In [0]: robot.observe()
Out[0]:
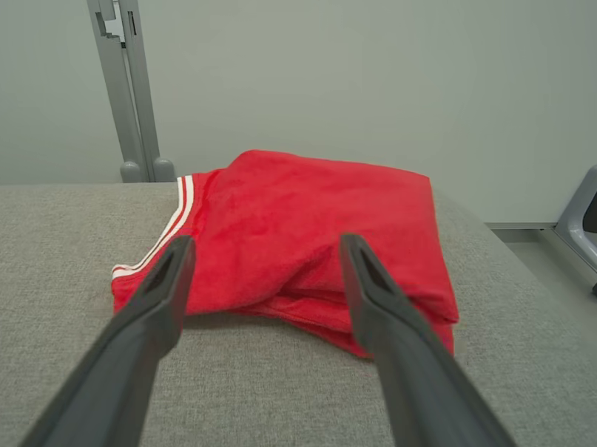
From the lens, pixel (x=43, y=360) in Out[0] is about 20 cm away.
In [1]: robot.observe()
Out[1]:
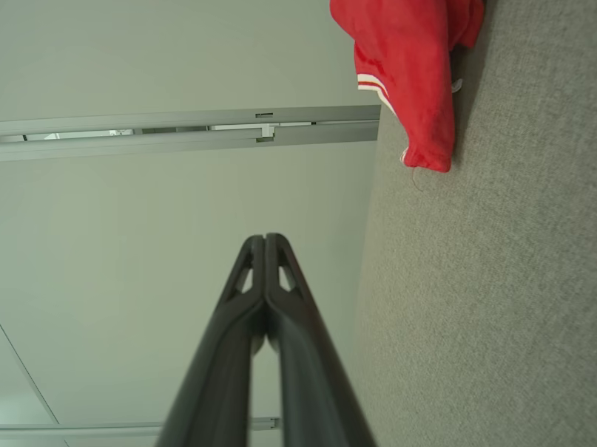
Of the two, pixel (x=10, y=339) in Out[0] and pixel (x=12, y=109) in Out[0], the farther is pixel (x=12, y=109) in Out[0].
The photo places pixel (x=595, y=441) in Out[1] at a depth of 14 cm.
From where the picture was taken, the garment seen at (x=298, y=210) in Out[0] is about 25 cm away.
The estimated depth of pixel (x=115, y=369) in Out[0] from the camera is 6 cm.
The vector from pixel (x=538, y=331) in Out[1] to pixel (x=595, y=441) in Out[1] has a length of 4 cm.
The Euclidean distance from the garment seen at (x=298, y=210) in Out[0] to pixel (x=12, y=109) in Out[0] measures 62 cm.
